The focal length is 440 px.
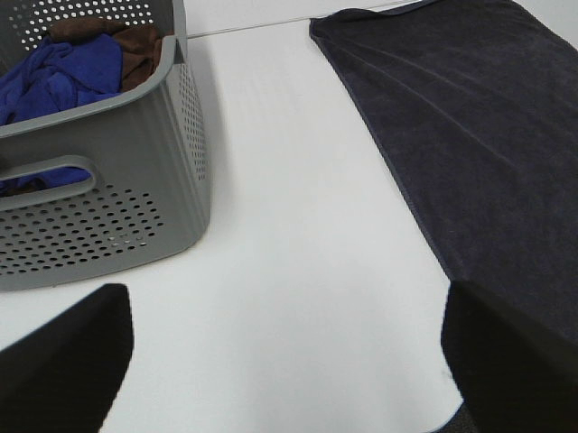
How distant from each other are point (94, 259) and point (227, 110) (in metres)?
0.262

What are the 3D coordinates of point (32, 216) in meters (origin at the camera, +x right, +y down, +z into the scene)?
(-0.189, 0.014, 0.333)

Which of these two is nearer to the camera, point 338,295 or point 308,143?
point 338,295

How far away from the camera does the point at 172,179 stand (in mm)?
353

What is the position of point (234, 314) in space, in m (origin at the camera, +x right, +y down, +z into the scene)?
(-0.047, 0.104, 0.390)

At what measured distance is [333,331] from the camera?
37.5cm

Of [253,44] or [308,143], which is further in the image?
[253,44]

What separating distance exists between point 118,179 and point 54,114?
68 mm

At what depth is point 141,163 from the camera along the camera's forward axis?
0.325 meters

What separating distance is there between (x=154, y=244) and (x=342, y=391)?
203 mm

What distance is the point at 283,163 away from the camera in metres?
0.507

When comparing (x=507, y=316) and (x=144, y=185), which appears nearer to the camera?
(x=507, y=316)

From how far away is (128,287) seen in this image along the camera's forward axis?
414mm

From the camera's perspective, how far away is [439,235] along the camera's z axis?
0.426 metres

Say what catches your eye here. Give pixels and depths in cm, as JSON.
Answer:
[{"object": "grey basket", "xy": [135, 179], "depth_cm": 33.4}]

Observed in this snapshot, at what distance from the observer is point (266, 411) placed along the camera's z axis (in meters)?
0.338

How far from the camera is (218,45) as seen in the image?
0.674 meters

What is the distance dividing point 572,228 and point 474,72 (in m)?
0.255
